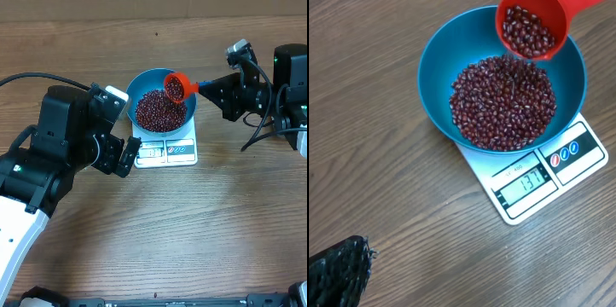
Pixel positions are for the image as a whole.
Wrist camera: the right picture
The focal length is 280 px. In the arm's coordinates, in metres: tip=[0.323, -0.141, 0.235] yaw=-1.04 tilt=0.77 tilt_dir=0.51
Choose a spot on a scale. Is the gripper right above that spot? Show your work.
Scale: at (577, 158)
Where the gripper would land: (498, 247)
Error right in the image ≈ 0.095 m
Error up in the image ≈ 0.104 m
Image right, in the arm's axes = (cos(yaw), sin(yaw)) = (cos(-1.04), sin(-1.04)) = (0.506, -0.862)
Image up, in the arm's axes = (-sin(yaw), cos(yaw)) = (0.862, 0.506)
Move = error right · image right + error up · image up = 0.095 · (0.506, -0.862) + 0.104 · (0.862, 0.506) = (0.138, -0.029) m
Target = tip + move = (0.323, -0.141) + (0.138, -0.029) = (0.461, -0.170) m
Distance to move = √(0.138² + (-0.029)²) = 0.141 m
Lined up (within 0.02 m)? 0.141 ≥ 0.02, so no
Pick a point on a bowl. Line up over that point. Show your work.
Bowl: at (433, 72)
Where the gripper would land: (498, 247)
Error right in the image ≈ -0.074 m
Error up in the image ≈ 0.179 m
Image right, in the arm's axes = (cos(yaw), sin(yaw)) = (cos(-1.04), sin(-1.04)) = (0.506, -0.862)
Image up, in the arm's axes = (-sin(yaw), cos(yaw)) = (0.862, 0.506)
Move = error right · image right + error up · image up = -0.074 · (0.506, -0.862) + 0.179 · (0.862, 0.506) = (0.117, 0.154) m
Target = tip + move = (0.323, -0.141) + (0.117, 0.154) = (0.440, 0.013) m
Distance to move = √(0.117² + 0.154²) = 0.193 m
Lined up to begin with (within 0.02 m)? 0.193 ≥ 0.02, so no
